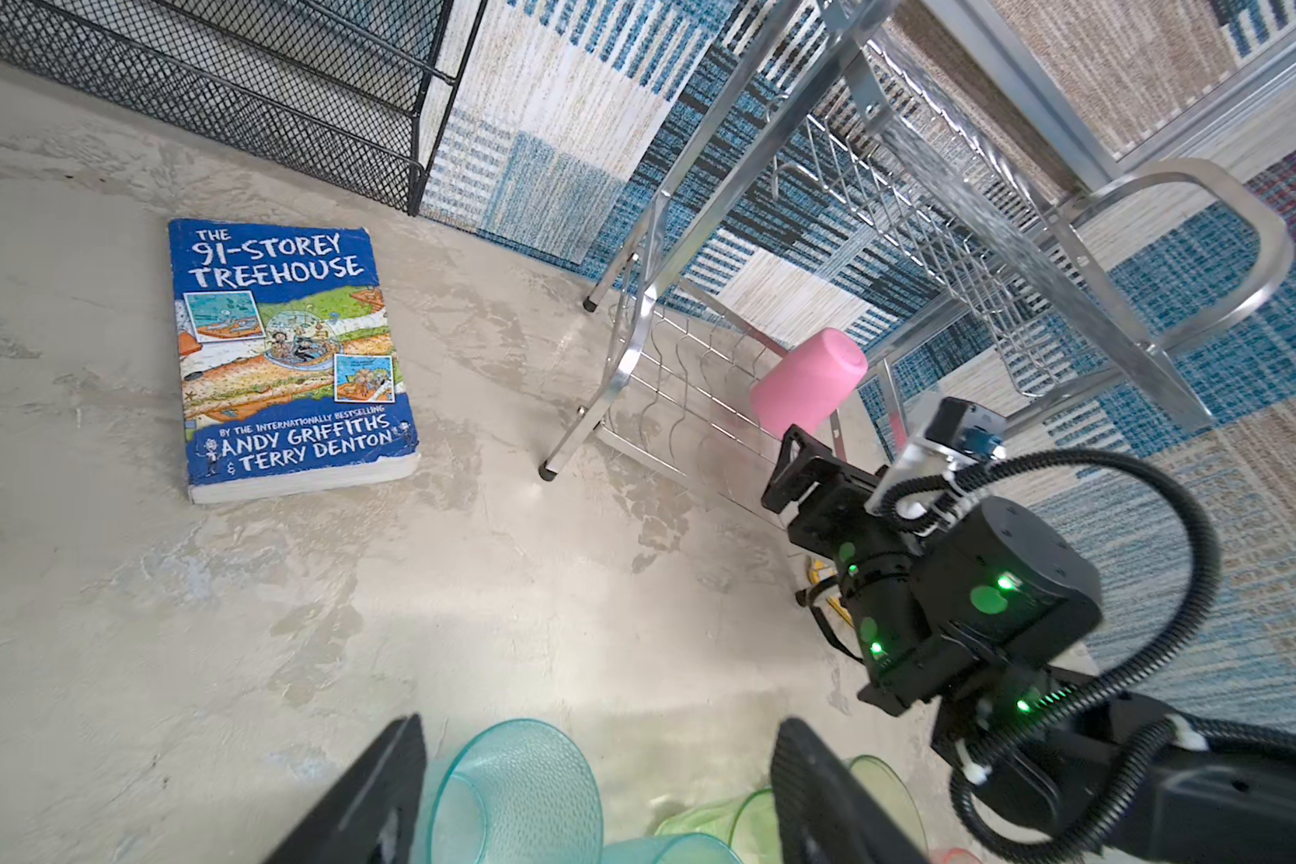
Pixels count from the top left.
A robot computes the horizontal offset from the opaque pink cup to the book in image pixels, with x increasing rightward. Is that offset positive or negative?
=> Negative.
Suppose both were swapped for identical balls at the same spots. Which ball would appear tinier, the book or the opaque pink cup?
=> The opaque pink cup.
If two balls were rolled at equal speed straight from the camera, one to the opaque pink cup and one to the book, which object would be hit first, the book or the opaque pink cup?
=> The book.
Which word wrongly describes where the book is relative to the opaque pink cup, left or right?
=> Right.
